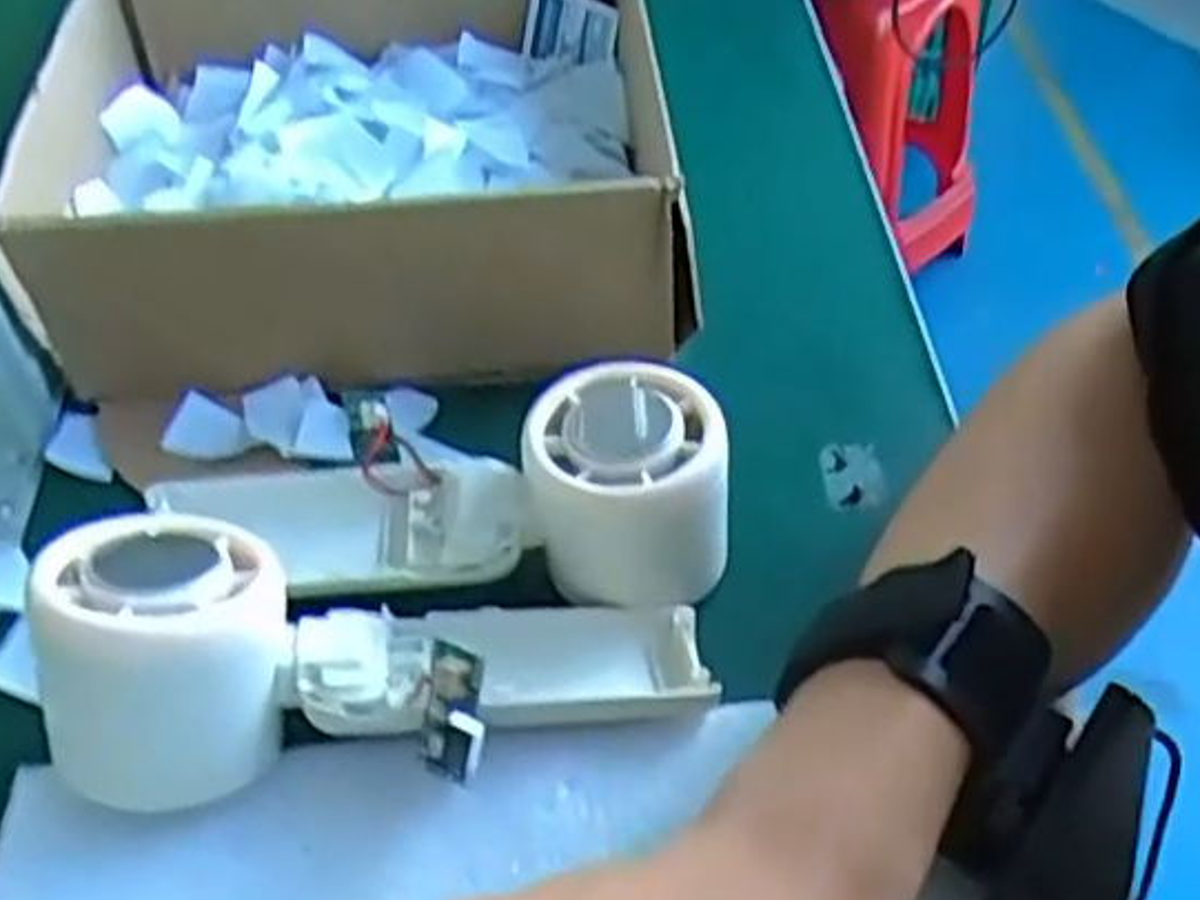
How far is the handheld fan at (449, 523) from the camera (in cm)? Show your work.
Endpoints: (142, 494), (730, 494)
Physical size ≈ 16.8 cm
Apparent size = 730 − 142 = 588 px
Focal length ≈ 1280 px
Distance = focal length × physical size ÷ apparent size = 1280 × 16.8 ÷ 588 = 36.6 cm
